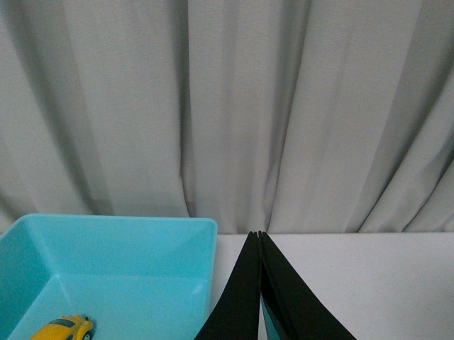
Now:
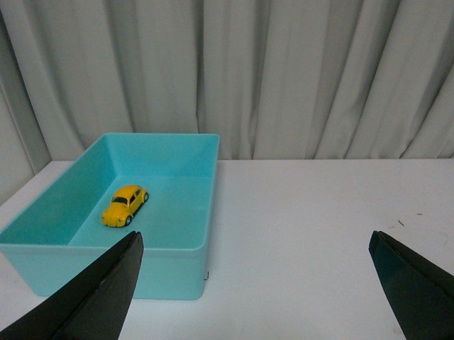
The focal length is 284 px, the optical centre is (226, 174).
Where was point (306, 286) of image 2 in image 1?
hidden
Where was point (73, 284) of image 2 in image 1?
on the gripper
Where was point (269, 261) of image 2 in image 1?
hidden
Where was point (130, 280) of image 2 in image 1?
on the gripper
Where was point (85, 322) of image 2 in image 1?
on the gripper
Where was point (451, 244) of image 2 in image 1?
out of view
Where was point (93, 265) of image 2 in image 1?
on the gripper
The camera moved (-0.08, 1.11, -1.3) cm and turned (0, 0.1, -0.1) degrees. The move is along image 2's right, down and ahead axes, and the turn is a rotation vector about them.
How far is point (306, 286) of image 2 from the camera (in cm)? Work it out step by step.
Same point in image 1: hidden, so can't triangulate
Depth by eye ≈ 38.6 cm
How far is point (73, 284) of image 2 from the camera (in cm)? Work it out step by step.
Same point in image 1: it moves with the camera, so can't triangulate
Depth by eye ≈ 7.2 cm
